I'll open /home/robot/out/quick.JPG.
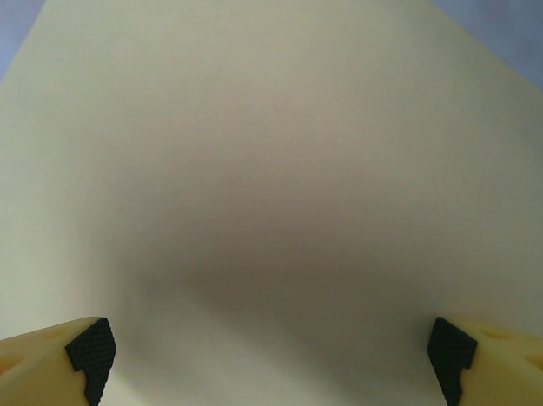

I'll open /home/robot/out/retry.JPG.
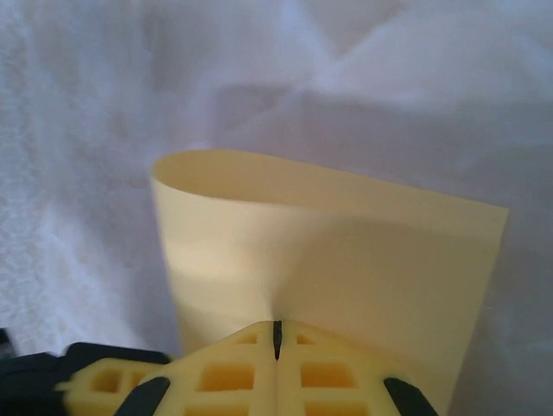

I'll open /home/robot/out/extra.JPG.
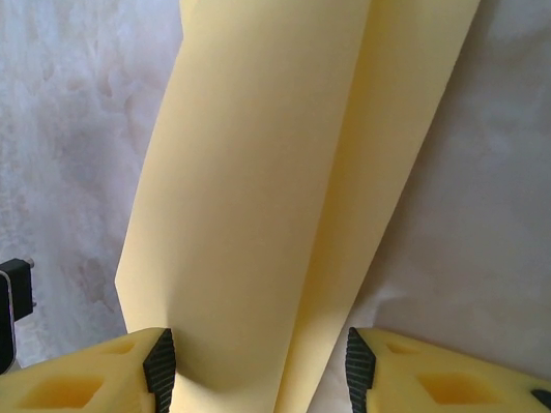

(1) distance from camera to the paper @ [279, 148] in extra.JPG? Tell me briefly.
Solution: Roughly 9.1 cm.
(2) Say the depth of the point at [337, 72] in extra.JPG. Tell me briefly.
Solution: About 8.2 cm.
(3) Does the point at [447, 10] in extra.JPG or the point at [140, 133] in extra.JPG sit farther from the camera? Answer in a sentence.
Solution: The point at [140, 133] in extra.JPG is the more distant one.
